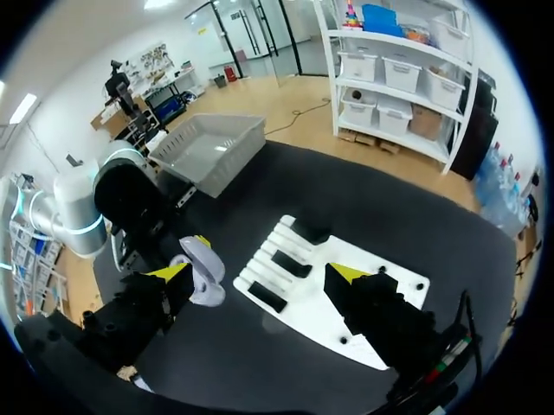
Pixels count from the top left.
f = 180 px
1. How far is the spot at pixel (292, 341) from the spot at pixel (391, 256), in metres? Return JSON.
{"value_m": 0.205}
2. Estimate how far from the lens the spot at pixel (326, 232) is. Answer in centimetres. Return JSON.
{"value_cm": 25.6}
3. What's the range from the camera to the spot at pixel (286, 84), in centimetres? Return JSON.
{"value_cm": 265.7}
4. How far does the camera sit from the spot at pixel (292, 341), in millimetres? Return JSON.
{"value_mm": 209}
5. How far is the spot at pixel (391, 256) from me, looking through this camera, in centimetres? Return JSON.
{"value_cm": 23.8}
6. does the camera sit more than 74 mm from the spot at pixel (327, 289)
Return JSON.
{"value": true}
